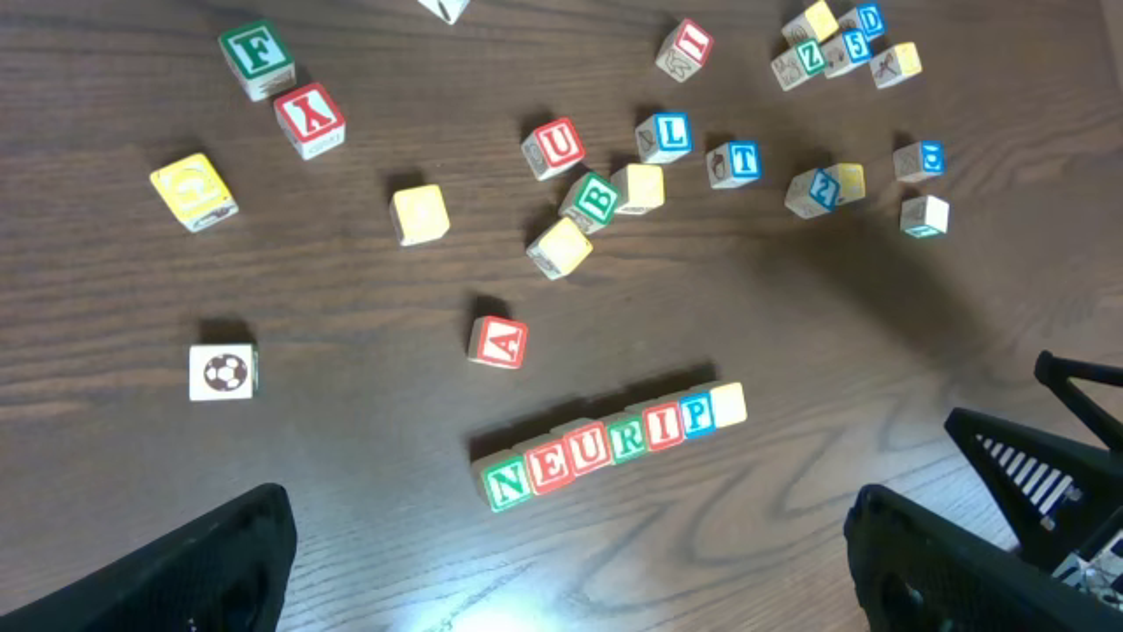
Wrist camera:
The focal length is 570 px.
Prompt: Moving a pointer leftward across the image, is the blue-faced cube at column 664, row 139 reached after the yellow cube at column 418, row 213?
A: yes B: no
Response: B

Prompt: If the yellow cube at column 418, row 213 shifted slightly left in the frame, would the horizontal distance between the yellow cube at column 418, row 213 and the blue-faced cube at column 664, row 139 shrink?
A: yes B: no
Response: B

